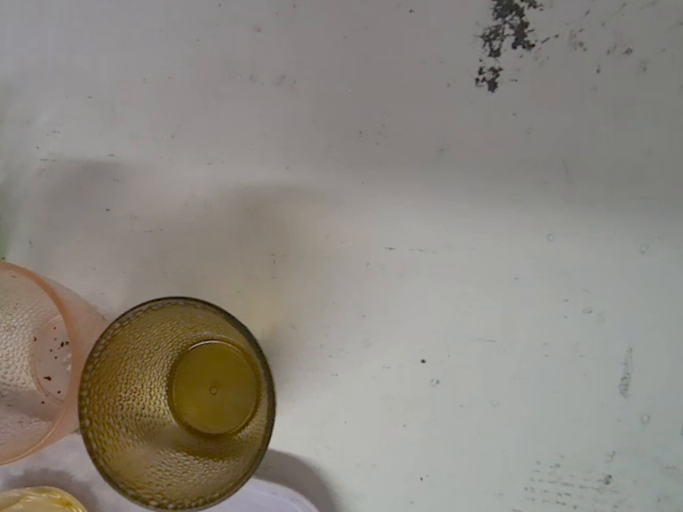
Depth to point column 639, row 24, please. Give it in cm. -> It's about 29.8 cm away.
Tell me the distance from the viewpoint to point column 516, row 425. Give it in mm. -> 266 mm, roughly.
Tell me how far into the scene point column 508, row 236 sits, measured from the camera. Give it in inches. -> I'd say 11.0 in.
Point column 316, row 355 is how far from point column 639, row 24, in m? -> 0.208 m or so.
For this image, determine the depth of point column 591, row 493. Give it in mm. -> Looks like 263 mm.
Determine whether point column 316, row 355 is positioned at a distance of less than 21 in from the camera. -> yes
